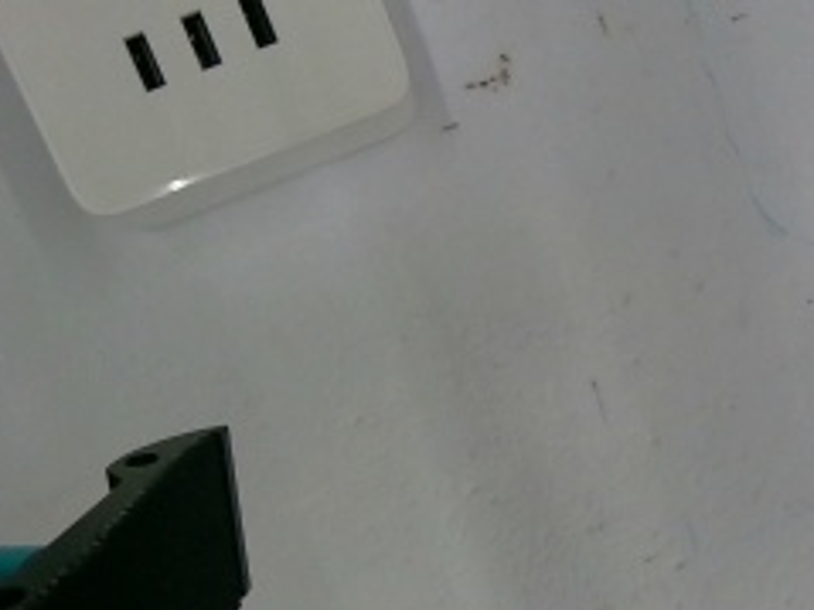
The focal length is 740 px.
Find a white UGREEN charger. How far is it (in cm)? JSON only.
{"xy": [192, 93], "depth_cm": 17.3}
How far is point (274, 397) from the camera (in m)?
0.214
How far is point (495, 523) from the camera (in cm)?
22.6
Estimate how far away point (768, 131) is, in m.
0.215
